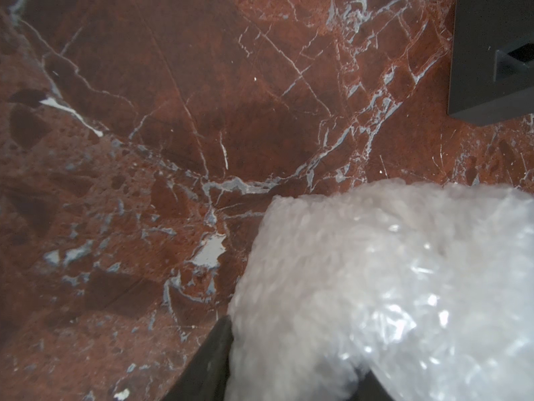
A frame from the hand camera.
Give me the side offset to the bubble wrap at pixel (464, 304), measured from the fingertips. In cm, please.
right 4.8

